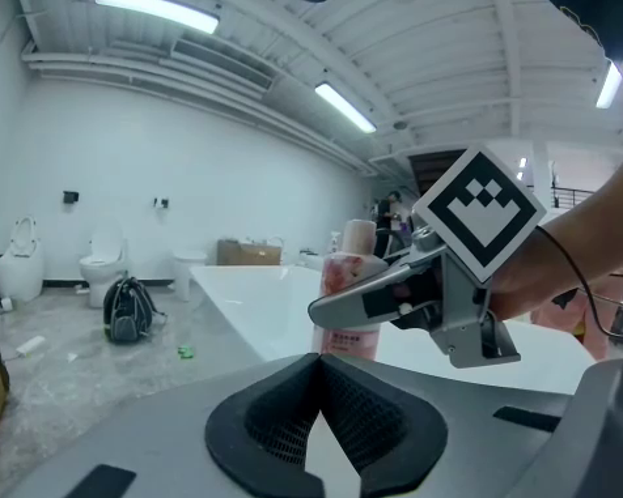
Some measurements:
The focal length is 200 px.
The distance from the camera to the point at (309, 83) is 2.26 metres.
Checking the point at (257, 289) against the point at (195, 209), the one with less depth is the point at (257, 289).
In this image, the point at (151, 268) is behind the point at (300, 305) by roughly 0.88 metres.
